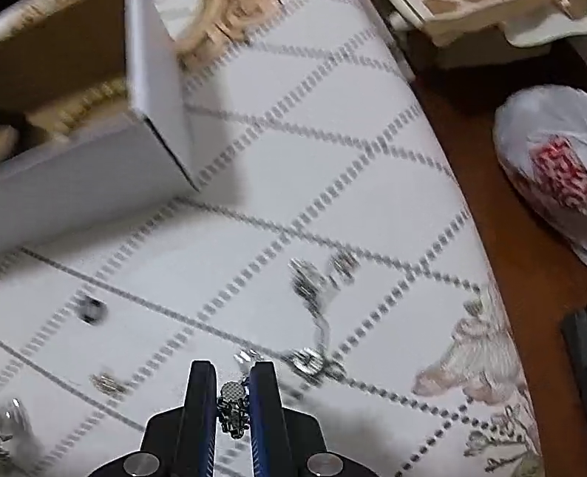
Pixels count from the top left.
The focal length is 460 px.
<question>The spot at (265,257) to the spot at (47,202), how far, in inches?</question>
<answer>4.4 inches</answer>
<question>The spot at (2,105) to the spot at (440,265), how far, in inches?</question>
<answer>11.8 inches</answer>
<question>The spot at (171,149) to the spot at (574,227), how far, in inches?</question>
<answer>22.3 inches</answer>
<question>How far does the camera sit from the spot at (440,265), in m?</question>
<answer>0.201 metres</answer>
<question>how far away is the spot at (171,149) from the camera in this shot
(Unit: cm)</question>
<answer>19.9 centimetres</answer>
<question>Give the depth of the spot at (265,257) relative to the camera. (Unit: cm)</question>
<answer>21.5 centimetres</answer>
